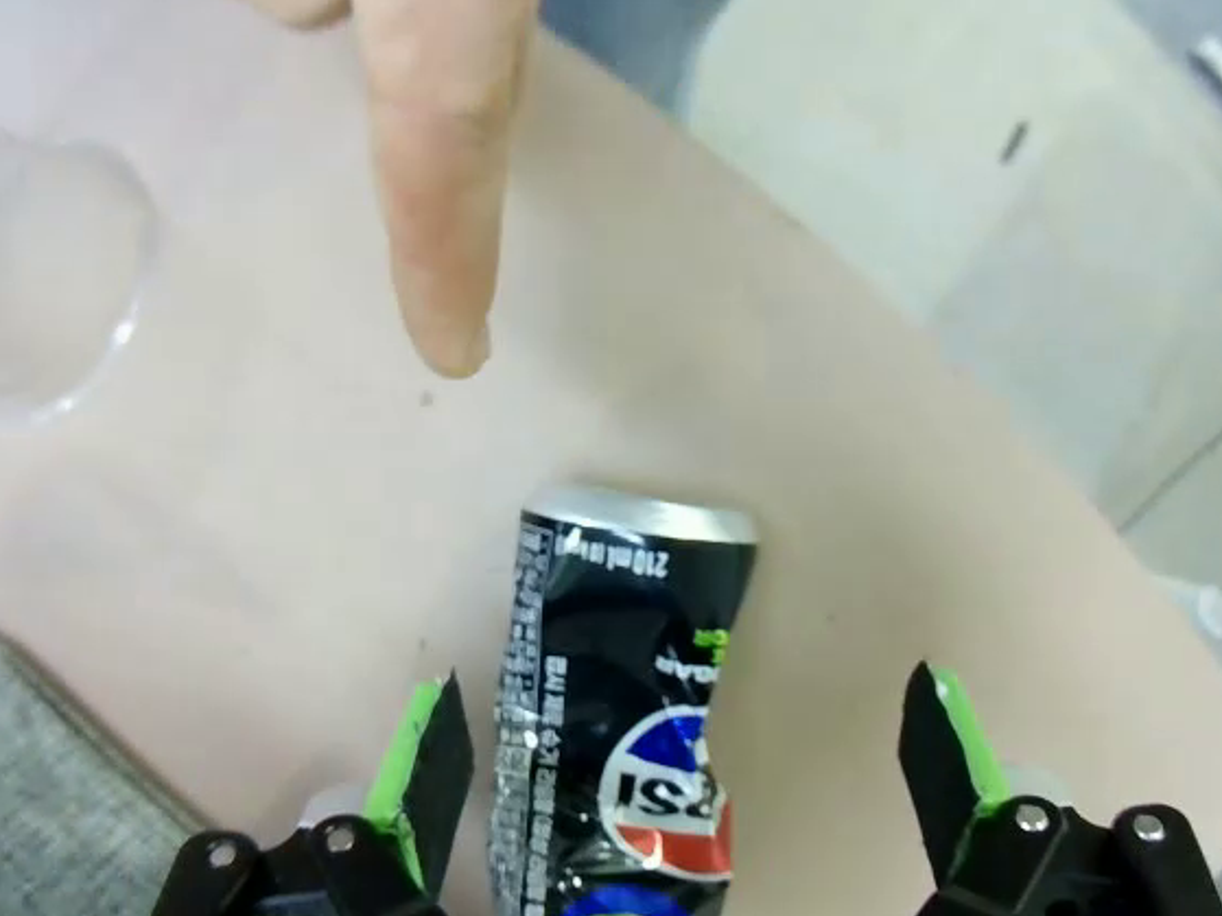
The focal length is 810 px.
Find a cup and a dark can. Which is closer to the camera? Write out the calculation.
Cup: pixel (33, 272), depth ≈ 19.2 cm
Dark can: pixel (628, 731), depth ≈ 15.1 cm
Compare the depths: 15.1 < 19.2
Closer to the camera: dark can
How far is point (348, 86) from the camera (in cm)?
19.0
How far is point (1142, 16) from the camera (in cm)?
104.5
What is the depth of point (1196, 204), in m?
1.065
